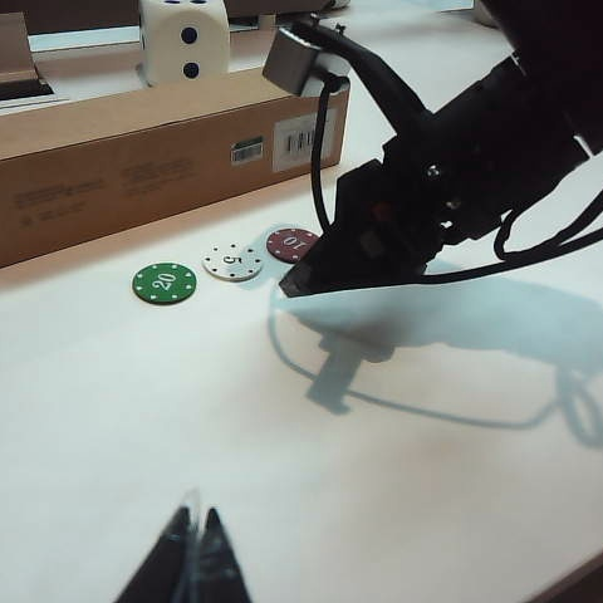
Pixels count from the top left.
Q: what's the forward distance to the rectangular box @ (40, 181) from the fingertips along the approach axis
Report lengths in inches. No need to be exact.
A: 10 in
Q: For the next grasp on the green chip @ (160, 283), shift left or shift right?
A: left
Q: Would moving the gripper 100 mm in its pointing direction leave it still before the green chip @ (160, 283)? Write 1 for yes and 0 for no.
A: 1
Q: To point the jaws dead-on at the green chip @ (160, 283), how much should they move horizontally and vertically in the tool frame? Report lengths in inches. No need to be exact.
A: 2 in left, then 3 in down
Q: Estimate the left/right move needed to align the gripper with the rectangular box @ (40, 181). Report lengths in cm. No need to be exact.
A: 12 cm left
